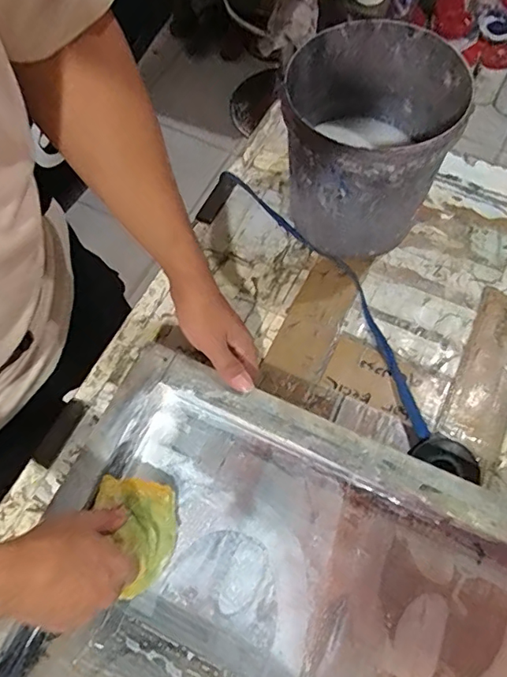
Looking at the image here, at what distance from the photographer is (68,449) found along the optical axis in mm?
566

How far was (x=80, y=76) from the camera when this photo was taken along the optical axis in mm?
370

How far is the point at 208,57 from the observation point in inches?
77.50

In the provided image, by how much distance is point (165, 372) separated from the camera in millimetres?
532

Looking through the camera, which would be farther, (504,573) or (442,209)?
(442,209)

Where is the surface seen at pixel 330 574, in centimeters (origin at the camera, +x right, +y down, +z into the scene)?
(7.5, 23.0, 48.1)

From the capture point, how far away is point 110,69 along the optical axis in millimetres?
376

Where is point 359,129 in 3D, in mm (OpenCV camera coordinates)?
(134, -265, 656)

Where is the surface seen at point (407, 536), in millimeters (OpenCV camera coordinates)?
(152, 195, 491)

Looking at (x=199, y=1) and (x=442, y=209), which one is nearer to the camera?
(x=442, y=209)

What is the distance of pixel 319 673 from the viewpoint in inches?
17.63

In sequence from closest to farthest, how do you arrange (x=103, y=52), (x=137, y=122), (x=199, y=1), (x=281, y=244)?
(x=103, y=52), (x=137, y=122), (x=281, y=244), (x=199, y=1)

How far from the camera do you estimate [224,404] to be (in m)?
0.51

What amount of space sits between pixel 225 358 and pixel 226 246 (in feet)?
0.68

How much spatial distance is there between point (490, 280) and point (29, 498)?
0.60 meters

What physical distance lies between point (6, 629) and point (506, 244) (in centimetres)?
70.1

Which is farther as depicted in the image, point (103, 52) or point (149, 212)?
point (149, 212)

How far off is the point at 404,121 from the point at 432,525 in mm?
472

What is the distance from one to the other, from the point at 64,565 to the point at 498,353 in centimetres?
50.7

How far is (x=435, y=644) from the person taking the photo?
1.488 ft

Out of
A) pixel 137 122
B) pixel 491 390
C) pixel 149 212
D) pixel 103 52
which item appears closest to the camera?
pixel 103 52

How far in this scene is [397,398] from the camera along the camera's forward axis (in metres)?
0.57

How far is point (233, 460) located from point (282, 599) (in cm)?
14.1
